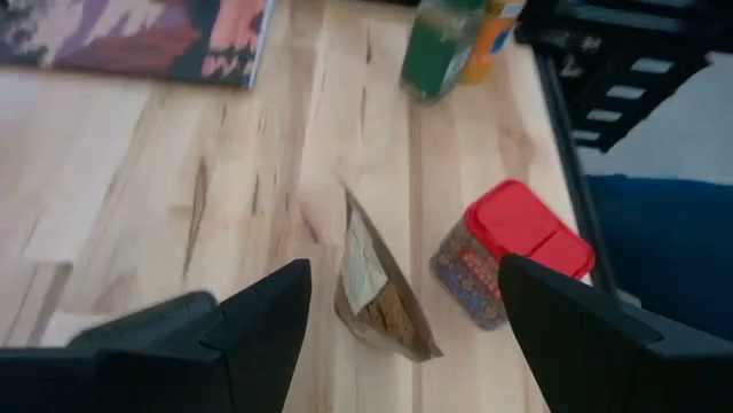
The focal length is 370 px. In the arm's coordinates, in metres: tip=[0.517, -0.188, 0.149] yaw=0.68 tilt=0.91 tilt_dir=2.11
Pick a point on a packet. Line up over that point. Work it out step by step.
Packet: at (375, 303)
Going straight down, the gripper lands at: (346, 360)
Error right in the picture ≈ 0.003 m
Error up in the picture ≈ 0.012 m
Picture right, in the arm's axes = (cos(yaw), sin(yaw)) = (cos(0.68), sin(0.68)) = (0.778, 0.629)
Picture up, in the arm's axes = (-sin(yaw), cos(yaw)) = (-0.629, 0.778)
Move = error right · picture right + error up · picture up = 0.003 · (0.778, 0.629) + 0.012 · (-0.629, 0.778) = (-0.005, 0.011) m
Target = tip + move = (0.517, -0.188) + (-0.005, 0.011) = (0.512, -0.177) m
Length of the move = √((-0.005)² + 0.011²) = 0.012 m
Already lined up (within 0.02 m)? 0.012 < 0.02, so yes
